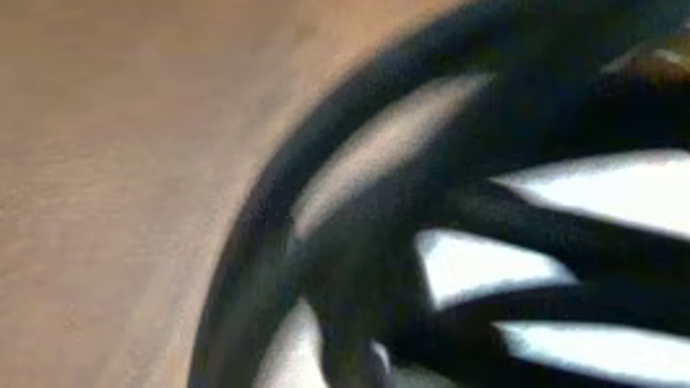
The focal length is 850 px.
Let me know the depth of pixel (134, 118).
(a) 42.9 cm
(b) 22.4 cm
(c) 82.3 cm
a
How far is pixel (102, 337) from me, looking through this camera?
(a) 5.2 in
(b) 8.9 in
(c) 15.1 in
c
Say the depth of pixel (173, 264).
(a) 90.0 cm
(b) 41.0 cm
b
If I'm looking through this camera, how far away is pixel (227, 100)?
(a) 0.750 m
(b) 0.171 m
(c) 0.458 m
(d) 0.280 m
c
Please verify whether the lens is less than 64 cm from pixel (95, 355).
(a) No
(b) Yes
b
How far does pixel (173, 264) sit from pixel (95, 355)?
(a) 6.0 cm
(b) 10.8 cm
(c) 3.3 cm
a
